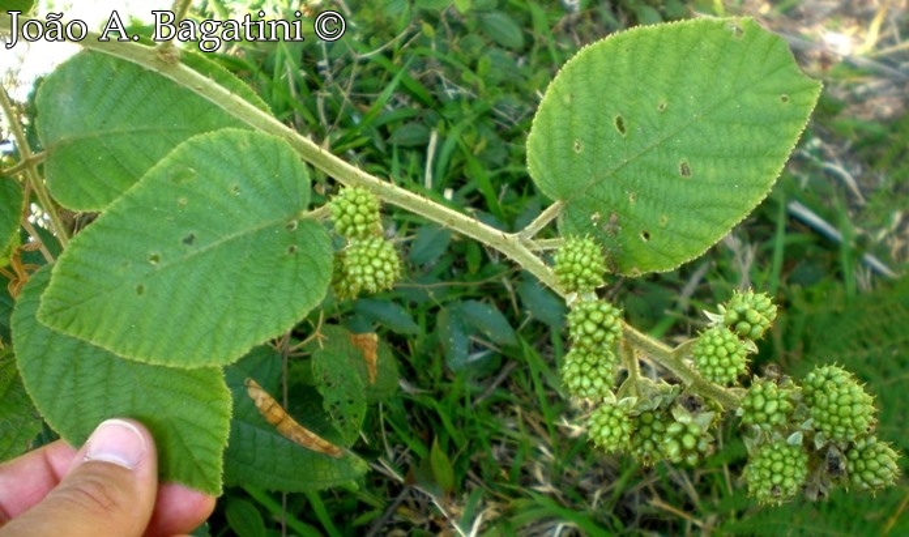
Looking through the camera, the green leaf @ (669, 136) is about 13 inches away.
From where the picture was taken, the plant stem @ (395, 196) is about 13 inches away.
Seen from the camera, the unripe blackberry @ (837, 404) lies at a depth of 13 inches.
